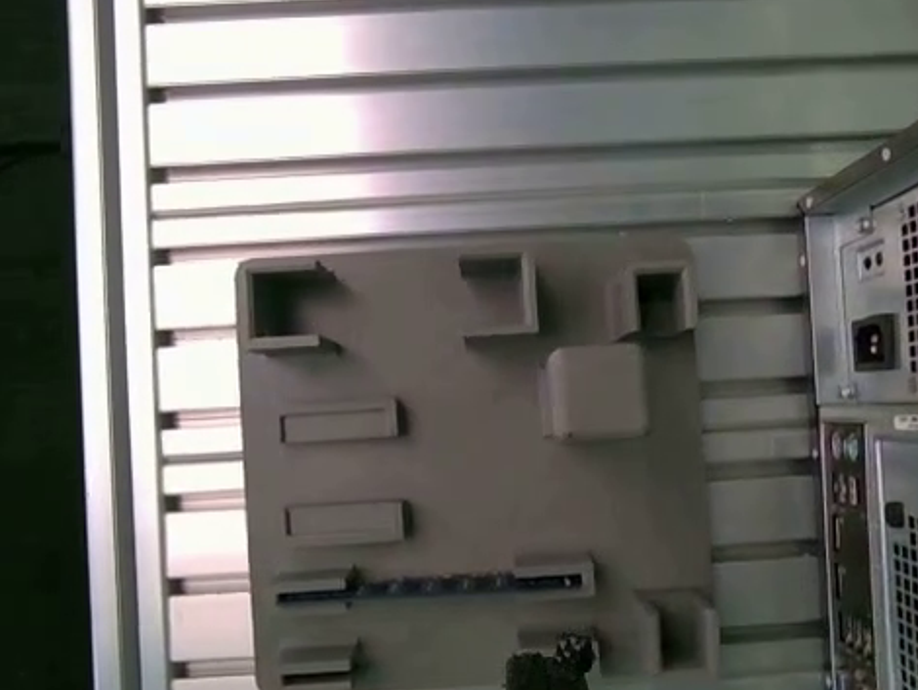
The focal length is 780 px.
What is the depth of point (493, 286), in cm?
36.9
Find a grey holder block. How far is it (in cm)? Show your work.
Pixel: (651, 298)
Edge pixels: (608, 301), (696, 301)
Apparent size = 696 - 608 = 88 px
Physical size ≈ 4.0 cm
Distance from the camera = focal length · physical size / apparent size = 780 · 4.0 / 88 = 35.5 cm
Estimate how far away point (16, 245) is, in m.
1.187
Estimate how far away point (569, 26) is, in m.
0.381
